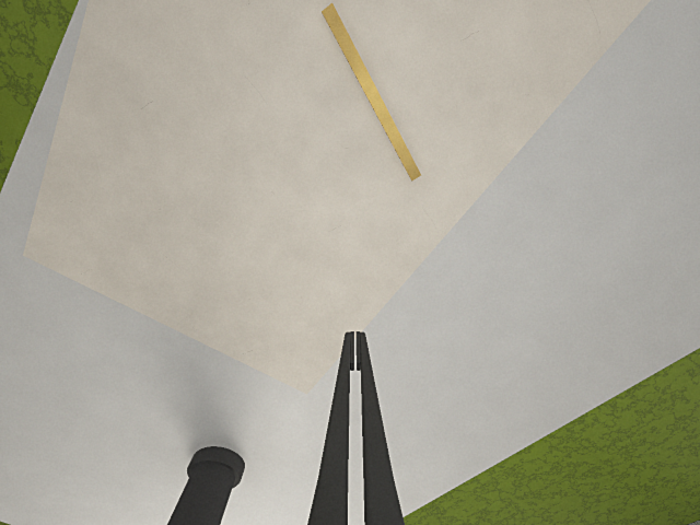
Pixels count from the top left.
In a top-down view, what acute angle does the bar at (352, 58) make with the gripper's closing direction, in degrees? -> 58 deg
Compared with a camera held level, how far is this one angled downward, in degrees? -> 66 deg
